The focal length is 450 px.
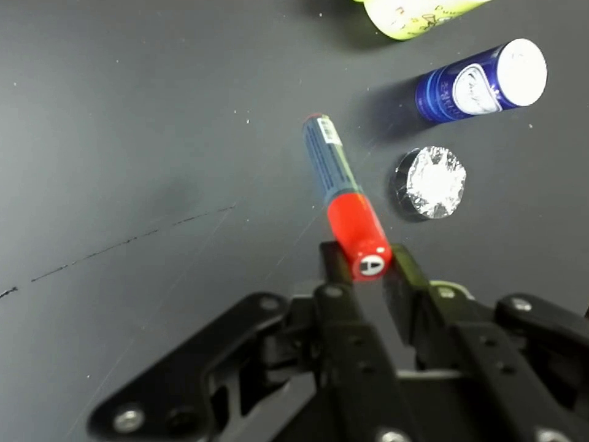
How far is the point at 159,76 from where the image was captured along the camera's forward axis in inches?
13.91

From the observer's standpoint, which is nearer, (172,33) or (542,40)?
(172,33)

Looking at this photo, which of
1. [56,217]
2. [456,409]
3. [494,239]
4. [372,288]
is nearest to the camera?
[456,409]

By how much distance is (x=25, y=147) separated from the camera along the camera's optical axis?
0.318m

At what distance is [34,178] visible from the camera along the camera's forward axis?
32.1 centimetres

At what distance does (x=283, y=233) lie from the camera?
0.403m

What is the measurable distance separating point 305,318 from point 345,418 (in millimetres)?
48

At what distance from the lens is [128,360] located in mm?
353

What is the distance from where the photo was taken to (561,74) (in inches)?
21.32

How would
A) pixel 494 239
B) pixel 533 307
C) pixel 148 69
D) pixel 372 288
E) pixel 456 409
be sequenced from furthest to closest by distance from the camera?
pixel 494 239 → pixel 372 288 → pixel 148 69 → pixel 533 307 → pixel 456 409

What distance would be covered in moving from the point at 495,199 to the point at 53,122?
441mm

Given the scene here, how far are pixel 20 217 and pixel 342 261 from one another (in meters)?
0.271

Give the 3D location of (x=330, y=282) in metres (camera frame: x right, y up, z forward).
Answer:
(0.011, -0.019, 0.139)

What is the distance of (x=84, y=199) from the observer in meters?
0.336

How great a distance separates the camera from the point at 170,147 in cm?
35.9

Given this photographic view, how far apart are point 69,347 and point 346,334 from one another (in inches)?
11.97

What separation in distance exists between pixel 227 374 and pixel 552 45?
587 millimetres

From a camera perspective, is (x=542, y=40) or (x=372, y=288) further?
(x=542, y=40)

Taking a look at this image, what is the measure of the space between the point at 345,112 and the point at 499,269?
0.842ft

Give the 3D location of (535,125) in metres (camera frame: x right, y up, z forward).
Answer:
(0.278, 0.110, 0.527)

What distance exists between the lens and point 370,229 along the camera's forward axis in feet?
0.538

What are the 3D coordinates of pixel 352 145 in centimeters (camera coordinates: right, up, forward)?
(5.5, 7.2, 42.7)

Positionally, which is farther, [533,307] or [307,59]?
[307,59]
